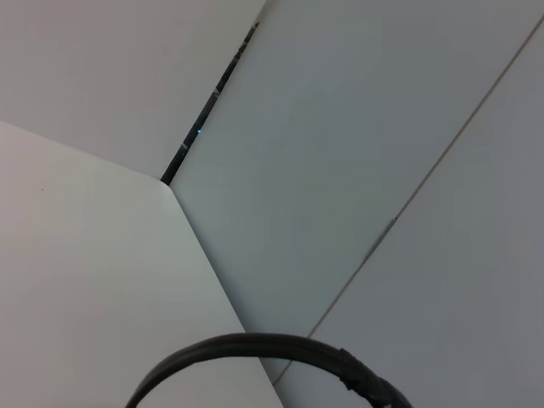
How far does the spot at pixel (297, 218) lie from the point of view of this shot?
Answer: Close to 58.7 cm.
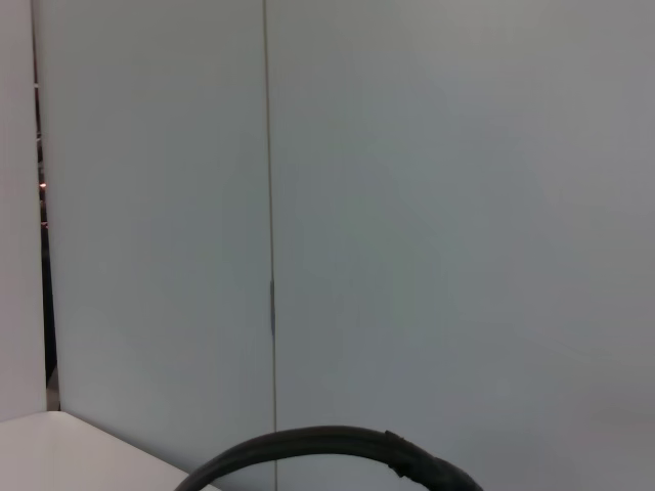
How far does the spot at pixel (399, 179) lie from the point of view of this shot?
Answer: Close to 45.6 cm.
